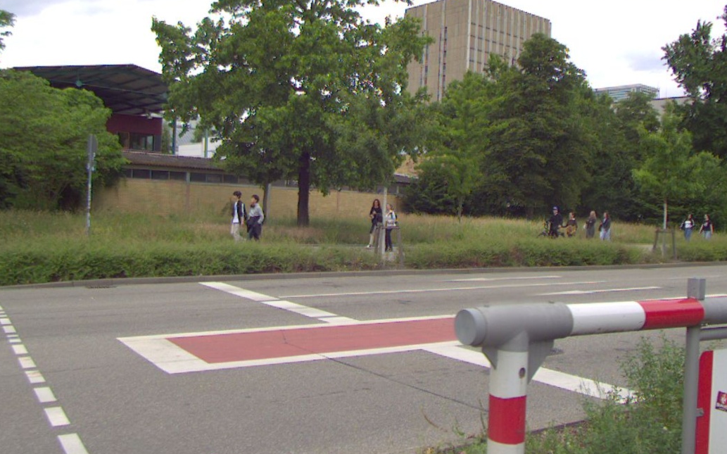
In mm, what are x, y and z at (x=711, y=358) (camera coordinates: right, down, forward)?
(2231, 813, 4589)

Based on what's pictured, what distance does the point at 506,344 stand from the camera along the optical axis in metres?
8.47

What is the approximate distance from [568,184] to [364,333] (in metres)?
34.3

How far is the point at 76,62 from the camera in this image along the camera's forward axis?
4690 cm

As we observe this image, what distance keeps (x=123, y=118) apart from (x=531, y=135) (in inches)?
1406

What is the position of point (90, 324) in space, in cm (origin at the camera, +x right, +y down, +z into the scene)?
(-356, 122, 887)

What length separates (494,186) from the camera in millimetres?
42339

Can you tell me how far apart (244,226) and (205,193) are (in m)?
16.9

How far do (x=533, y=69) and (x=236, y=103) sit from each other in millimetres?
21173

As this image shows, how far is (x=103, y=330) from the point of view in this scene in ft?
27.9

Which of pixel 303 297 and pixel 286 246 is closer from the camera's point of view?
pixel 303 297

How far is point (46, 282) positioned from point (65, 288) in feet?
3.23

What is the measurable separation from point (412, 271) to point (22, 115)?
12.3 m

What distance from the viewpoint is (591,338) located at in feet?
29.1

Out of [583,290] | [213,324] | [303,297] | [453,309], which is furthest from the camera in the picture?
[583,290]

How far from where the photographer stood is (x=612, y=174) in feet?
168

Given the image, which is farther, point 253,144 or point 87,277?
point 253,144

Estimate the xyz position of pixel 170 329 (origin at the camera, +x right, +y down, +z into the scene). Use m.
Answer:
(-2.47, 1.26, 8.76)

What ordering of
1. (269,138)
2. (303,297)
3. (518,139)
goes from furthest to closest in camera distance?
(518,139) > (269,138) > (303,297)

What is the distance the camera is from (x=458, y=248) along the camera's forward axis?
20349mm

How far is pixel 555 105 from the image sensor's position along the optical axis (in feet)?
129

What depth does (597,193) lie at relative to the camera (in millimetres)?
51151

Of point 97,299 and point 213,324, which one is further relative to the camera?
point 97,299
